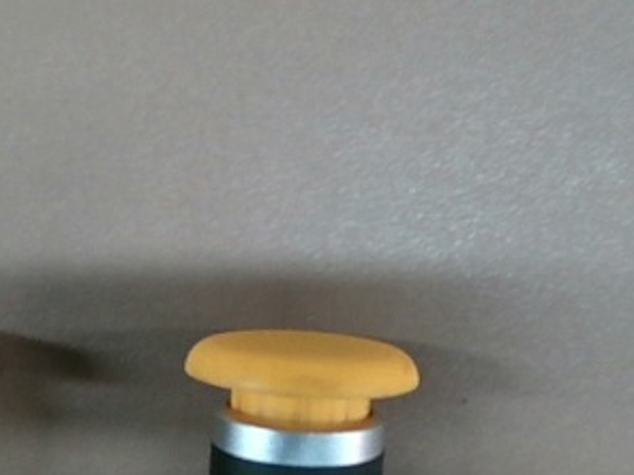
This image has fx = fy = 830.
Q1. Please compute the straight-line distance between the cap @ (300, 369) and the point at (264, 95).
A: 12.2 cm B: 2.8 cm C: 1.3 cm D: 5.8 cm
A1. D

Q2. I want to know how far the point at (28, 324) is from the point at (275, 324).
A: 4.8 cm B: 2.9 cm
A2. A

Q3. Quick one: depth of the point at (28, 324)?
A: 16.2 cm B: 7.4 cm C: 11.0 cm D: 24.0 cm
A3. A

